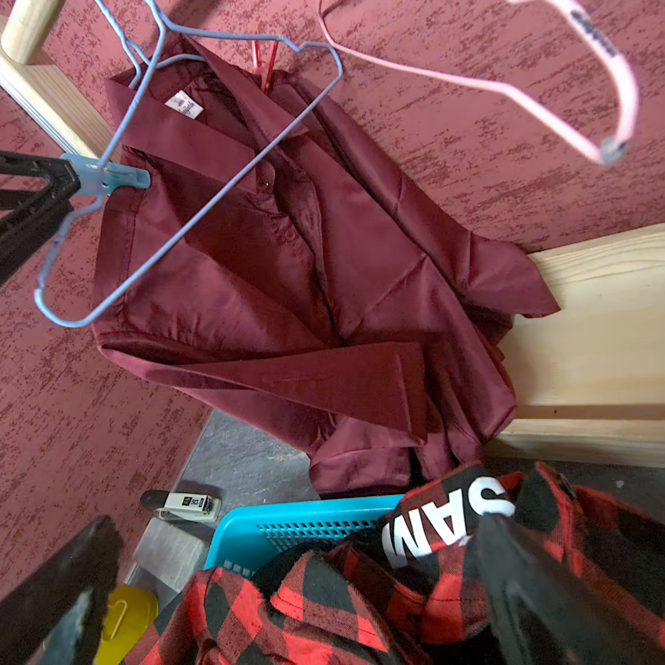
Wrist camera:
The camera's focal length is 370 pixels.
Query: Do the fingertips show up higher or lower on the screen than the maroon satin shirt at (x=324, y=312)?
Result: lower
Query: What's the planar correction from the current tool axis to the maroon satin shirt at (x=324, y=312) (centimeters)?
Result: right by 3.1, then down by 8.6
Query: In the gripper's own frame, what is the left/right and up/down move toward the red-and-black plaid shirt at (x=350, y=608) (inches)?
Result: right by 1.4, then down by 6.6
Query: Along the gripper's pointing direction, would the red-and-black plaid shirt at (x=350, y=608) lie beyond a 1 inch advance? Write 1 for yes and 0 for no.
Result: 1
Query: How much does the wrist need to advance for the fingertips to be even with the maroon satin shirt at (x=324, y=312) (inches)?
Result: 12.4
